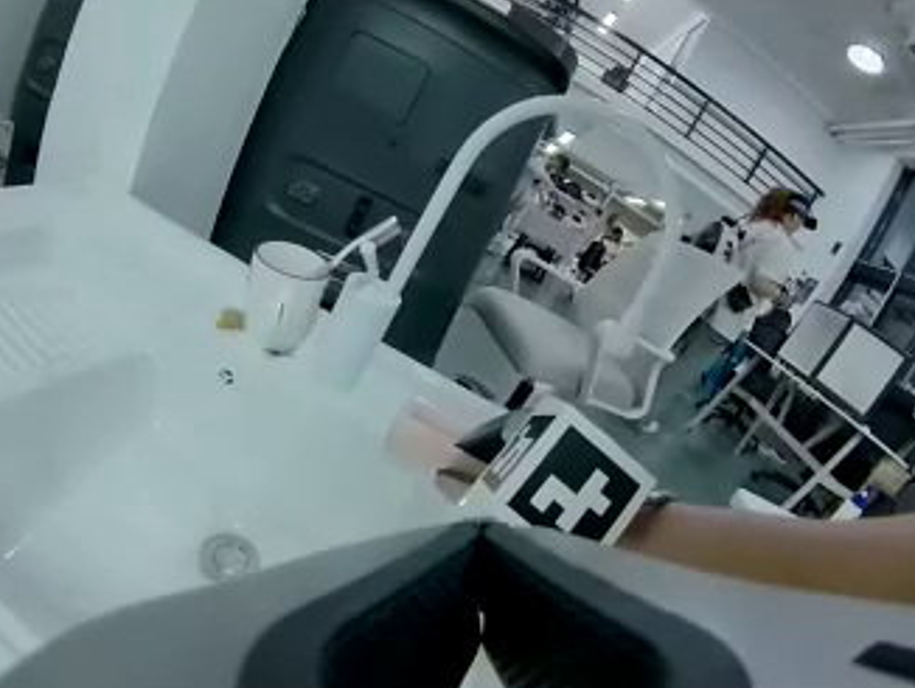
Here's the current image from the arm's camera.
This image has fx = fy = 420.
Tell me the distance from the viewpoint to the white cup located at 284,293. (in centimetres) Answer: 37.0
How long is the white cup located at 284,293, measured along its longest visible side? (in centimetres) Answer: 11.0
